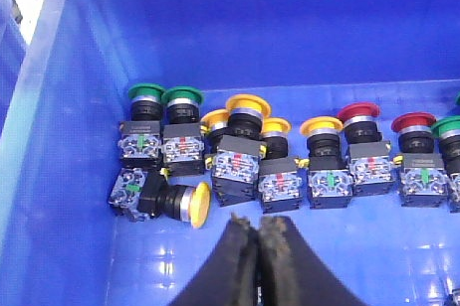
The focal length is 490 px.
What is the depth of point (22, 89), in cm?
28.6
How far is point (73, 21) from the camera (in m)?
0.341
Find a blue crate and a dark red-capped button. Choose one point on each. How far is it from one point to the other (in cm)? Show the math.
Blue crate: pixel (321, 31), depth ≈ 41.8 cm
Dark red-capped button: pixel (420, 118), depth ≈ 42.2 cm
Gap in the image plane ≈ 11.4 cm
Depth gap = 42.2 - 41.8 = 0.4 cm
Total distance = √(gap in the image plane² + depth gap²) = √(11.4² + 0.4²) = 11.4 cm
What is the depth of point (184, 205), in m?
0.388
